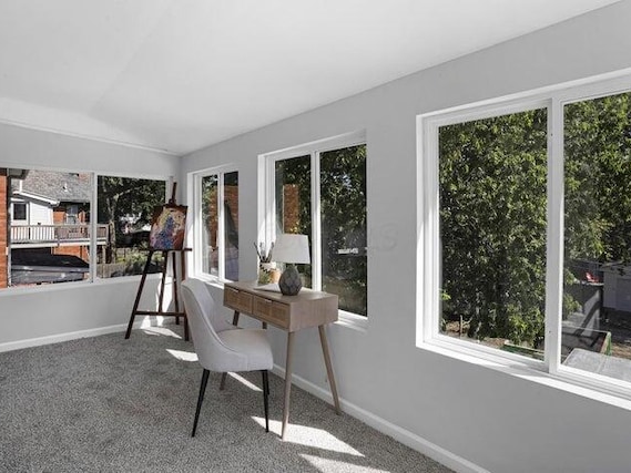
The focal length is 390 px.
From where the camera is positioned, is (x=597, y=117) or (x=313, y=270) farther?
(x=313, y=270)

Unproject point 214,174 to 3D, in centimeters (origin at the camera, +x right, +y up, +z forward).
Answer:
(-126, 78, 495)

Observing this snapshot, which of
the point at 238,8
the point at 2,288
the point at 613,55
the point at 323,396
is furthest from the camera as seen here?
the point at 2,288

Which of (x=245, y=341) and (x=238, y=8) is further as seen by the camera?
(x=245, y=341)

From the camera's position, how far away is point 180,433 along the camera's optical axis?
8.45ft

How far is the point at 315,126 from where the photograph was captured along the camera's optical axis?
312 cm

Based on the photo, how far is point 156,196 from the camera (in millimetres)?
5361

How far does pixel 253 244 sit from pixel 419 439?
2.32m

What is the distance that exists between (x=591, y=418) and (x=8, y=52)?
412 cm

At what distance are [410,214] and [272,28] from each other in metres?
1.33

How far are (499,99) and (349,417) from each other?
2.26m

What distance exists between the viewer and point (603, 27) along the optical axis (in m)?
1.61

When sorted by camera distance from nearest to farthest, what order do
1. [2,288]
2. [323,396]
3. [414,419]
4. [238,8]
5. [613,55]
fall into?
[613,55]
[238,8]
[414,419]
[323,396]
[2,288]

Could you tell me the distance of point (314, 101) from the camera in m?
2.97

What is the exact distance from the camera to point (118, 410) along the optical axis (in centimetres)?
289

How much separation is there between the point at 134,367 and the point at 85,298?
1.56 meters

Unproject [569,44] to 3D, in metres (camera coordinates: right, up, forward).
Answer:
(1.13, 0.86, 1.71)

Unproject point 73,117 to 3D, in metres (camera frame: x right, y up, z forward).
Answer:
(-2.58, 1.27, 4.26)

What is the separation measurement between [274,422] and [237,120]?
258 centimetres

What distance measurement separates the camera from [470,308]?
2297mm

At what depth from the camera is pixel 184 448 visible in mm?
2420

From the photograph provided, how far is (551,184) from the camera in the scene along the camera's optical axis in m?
1.90

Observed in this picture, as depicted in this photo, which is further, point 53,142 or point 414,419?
point 53,142
